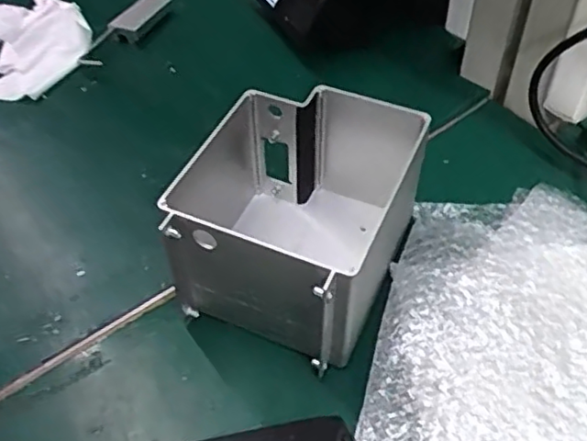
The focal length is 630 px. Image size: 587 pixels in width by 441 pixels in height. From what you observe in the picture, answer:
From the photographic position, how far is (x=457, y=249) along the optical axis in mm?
455

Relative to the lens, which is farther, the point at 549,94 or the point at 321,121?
the point at 549,94

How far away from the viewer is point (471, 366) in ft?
1.317

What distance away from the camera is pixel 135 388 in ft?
1.350

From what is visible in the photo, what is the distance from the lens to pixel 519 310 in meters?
0.420

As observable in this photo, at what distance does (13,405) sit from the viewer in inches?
15.77

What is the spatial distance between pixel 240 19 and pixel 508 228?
14.52 inches

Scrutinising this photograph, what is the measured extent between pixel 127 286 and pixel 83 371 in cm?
7.1

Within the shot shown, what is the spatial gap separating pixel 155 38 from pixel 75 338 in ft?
1.178

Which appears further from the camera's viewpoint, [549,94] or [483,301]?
[549,94]

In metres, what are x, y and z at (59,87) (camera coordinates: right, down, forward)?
(-0.229, -0.129, 0.615)

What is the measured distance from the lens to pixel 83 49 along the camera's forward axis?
0.610 meters

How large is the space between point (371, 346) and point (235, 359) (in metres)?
0.093

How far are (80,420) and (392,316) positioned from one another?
213 millimetres

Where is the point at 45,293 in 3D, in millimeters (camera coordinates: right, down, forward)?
(-181, 53, 459)

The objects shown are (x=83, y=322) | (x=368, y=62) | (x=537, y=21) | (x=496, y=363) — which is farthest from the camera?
(x=368, y=62)

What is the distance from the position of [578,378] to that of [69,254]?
1.217 ft

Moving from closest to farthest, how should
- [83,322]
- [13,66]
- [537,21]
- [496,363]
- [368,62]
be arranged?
[496,363] → [83,322] → [537,21] → [13,66] → [368,62]

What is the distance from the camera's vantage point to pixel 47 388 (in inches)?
16.01

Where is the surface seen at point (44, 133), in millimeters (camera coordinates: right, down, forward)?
(-234, -81, 591)

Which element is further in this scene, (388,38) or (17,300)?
(388,38)

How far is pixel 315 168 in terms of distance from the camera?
491 mm

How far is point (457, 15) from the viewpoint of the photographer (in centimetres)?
58.4
